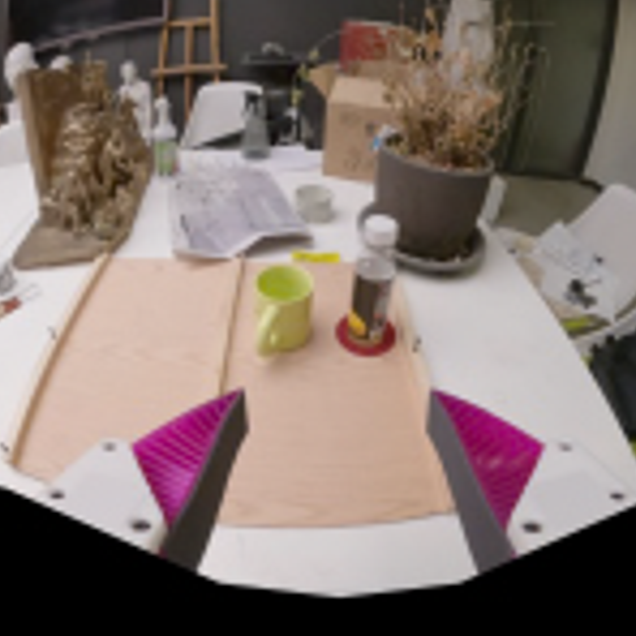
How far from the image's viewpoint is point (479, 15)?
1536 mm

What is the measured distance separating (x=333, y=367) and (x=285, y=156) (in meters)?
0.783

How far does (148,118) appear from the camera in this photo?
2.018m

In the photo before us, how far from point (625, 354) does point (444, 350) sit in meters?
0.706

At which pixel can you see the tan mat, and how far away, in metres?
[161,358], 0.501 metres

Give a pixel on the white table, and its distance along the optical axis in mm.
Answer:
(547,358), 533 mm

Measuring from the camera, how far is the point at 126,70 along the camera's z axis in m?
1.738

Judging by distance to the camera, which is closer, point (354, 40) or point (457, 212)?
point (457, 212)

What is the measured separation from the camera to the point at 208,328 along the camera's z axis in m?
0.551

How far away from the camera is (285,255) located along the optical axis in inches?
27.66

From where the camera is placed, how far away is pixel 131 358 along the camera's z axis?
19.48 inches

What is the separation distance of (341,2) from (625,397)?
2.647m

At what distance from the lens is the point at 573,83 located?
243.4cm

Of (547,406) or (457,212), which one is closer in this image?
(547,406)

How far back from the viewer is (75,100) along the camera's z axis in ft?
2.204

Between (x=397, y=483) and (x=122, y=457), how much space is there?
36.6cm

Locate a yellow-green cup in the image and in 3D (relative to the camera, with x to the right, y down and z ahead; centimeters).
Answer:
(285, 307), at (-4.0, -1.3, 46.9)

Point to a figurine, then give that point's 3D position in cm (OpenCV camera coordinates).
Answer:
(88, 174), at (-49.2, -27.7, 63.7)

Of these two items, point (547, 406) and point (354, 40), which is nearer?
point (547, 406)

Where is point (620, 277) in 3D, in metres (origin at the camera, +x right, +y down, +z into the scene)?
(1.136, -0.100, 1.067)

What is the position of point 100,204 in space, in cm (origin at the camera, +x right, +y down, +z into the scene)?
(-47.1, -22.2, 68.0)

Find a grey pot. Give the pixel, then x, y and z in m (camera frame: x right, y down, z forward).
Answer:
(431,191), at (0.190, -0.208, 0.581)

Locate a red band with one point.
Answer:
(367, 345)
